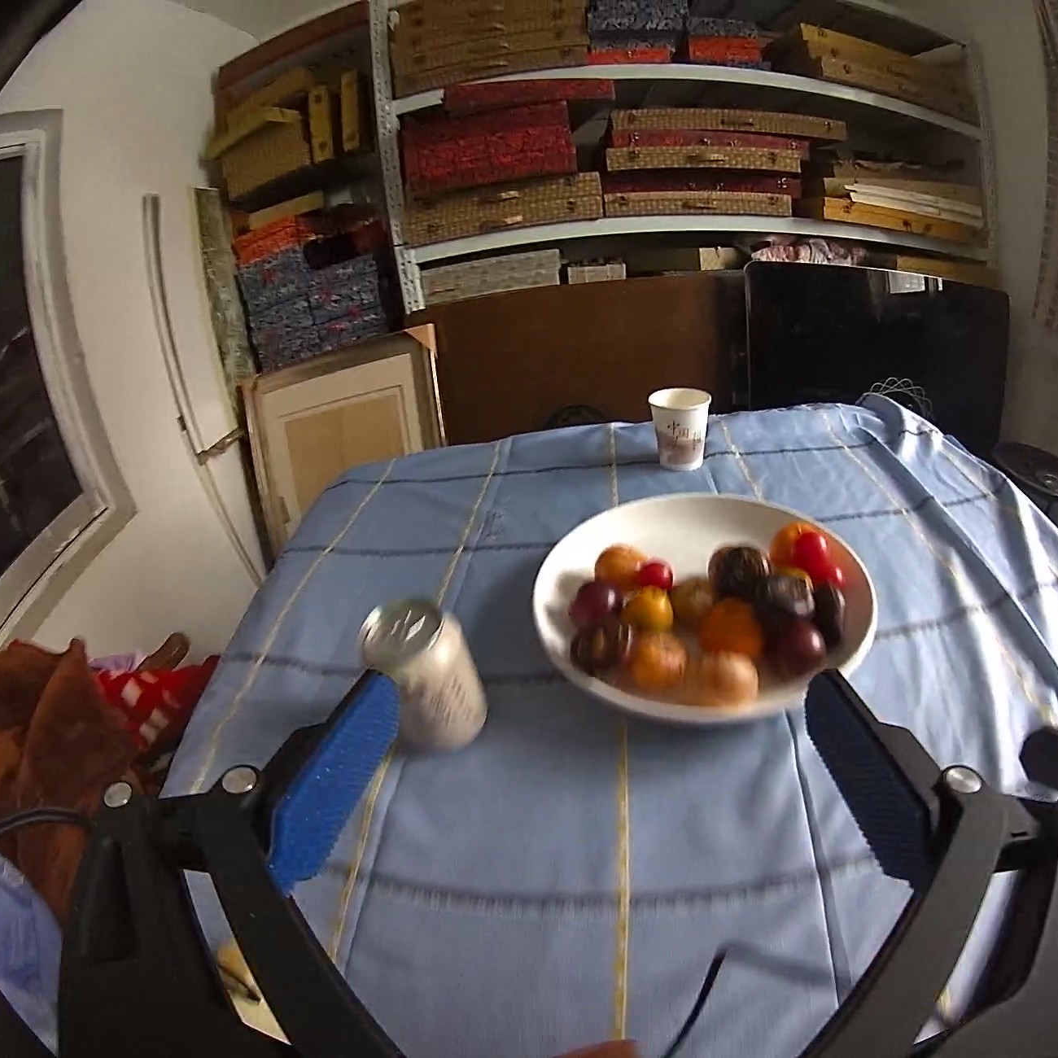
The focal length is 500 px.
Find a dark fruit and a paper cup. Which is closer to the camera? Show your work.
Dark fruit: at (596, 601), depth: about 35.1 cm
Paper cup: at (678, 409), depth: about 54.3 cm
Comparison: 35.1 < 54.3
Closer: dark fruit
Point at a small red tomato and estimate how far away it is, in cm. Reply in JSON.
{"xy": [655, 574], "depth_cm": 36.5}
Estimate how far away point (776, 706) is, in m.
0.26
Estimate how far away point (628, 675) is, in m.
0.31
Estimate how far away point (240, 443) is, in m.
1.29
